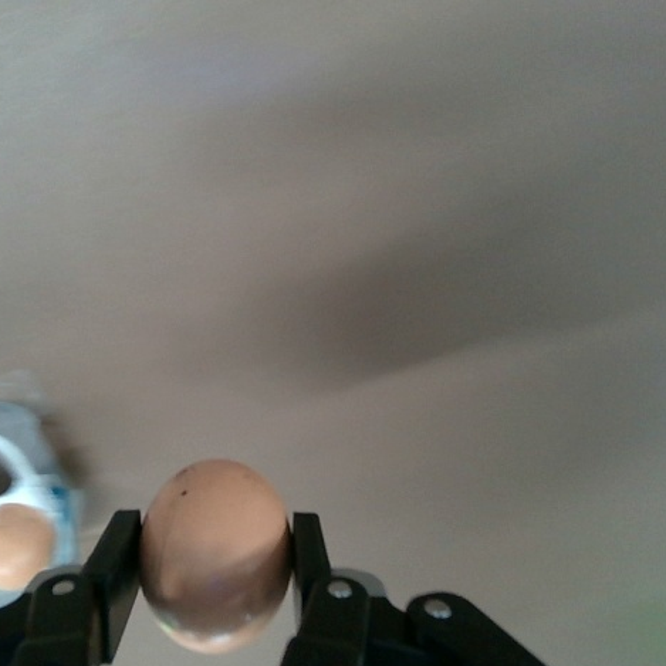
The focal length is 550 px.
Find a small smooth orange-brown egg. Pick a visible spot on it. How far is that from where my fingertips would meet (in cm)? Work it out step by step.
Where the fingertips would meet: pixel (218, 543), depth ≈ 16.4 cm
Small smooth orange-brown egg: pixel (215, 553), depth ≈ 13.6 cm
Ahead = object depth − fingertip depth = 13.6 − 16.4 = -2.8 cm
Right of the fingertips ≈ 0.1 cm
Down from the fingertips ≈ -0.8 cm
Straight-line distance = √(ahead² + right² + down²) = √((-2.8)² + 0.1² + (-0.8)²) = 2.9 cm
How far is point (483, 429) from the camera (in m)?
0.31
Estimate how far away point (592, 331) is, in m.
0.28
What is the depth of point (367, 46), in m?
0.23
